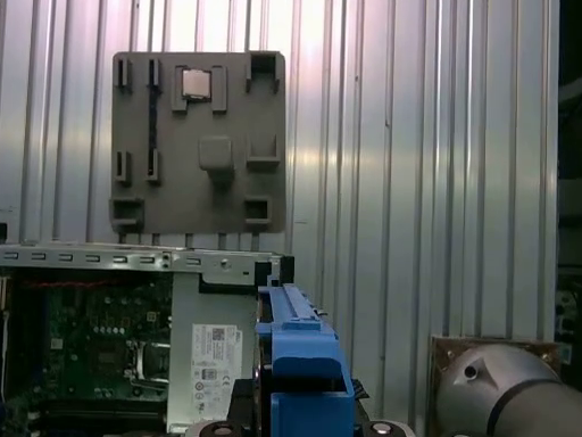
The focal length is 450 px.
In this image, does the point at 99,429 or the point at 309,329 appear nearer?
the point at 309,329

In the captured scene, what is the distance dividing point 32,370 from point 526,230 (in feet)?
1.99

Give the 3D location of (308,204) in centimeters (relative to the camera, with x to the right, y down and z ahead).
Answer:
(2.1, -1.7, 55.2)

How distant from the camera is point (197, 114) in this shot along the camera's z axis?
53.6cm

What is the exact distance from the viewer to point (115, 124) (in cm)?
52.7

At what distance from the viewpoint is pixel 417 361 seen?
1.823ft

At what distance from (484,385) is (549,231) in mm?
216

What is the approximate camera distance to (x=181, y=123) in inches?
21.01

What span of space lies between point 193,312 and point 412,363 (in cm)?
30.7

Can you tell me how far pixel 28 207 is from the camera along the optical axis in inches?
20.44

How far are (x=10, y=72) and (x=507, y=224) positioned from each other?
2.095ft

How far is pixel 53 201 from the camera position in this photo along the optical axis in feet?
1.72

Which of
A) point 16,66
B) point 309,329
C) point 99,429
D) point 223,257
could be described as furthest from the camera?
point 16,66

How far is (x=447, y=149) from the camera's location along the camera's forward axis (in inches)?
22.56

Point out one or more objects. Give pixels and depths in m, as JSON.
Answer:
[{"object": "case", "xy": [74, 334], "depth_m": 0.500}, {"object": "blue carrier", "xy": [300, 392], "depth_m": 0.118}]

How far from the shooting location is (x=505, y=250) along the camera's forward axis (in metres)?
0.57

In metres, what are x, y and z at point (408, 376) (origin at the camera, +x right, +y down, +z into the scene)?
(0.143, 0.193, 0.554)

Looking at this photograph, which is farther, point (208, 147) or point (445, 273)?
point (445, 273)
